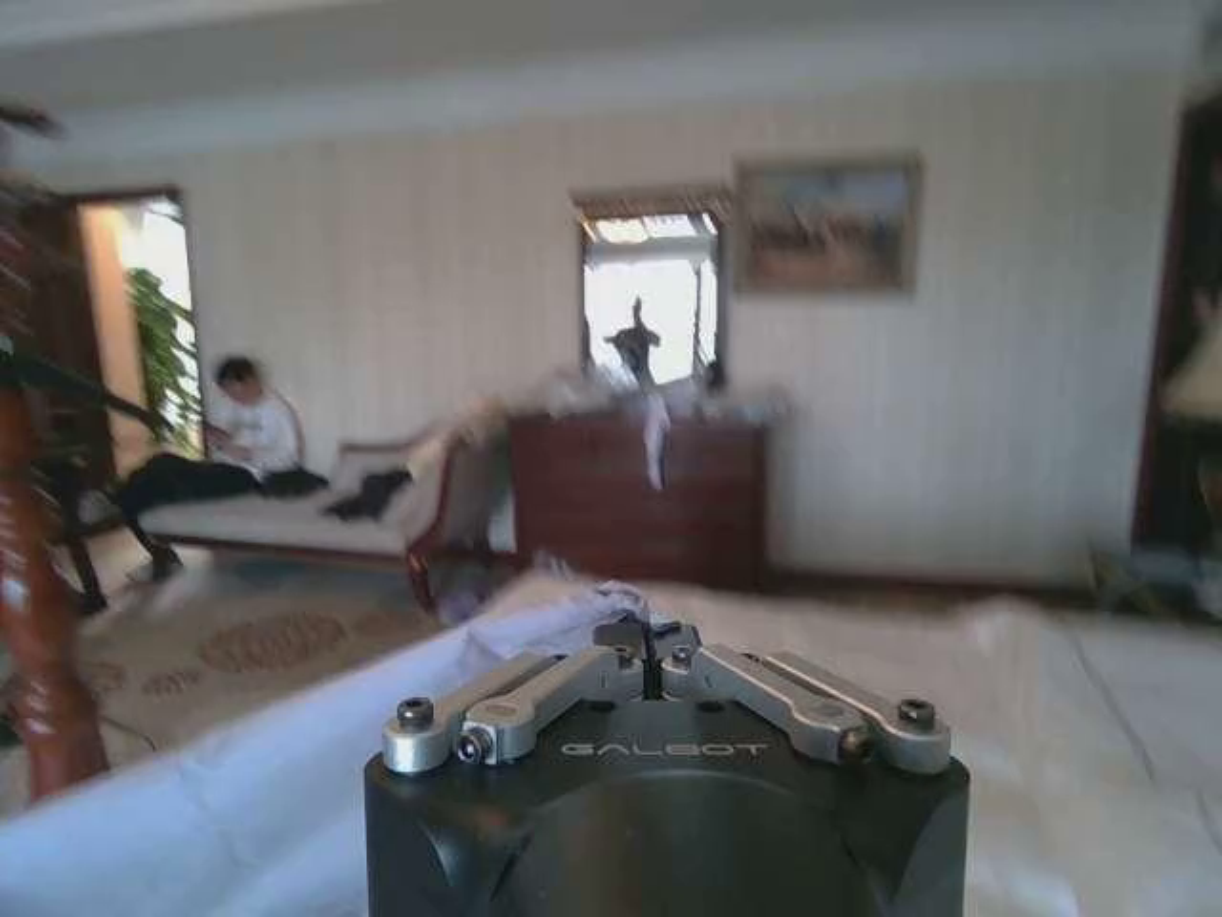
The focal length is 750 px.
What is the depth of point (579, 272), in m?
3.734
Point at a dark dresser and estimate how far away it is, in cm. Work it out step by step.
Position in the image: (587, 507)
Edges: (514, 492), (766, 507)
Apparent size = √((766 - 514)² + (507 - 492)²) = 252 px
True size ≈ 115.0 cm
Depth = focal length × true size / apparent size = 750 × 115.0 / 252 = 342.3 cm
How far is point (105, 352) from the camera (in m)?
4.795
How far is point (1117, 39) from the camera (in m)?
2.989
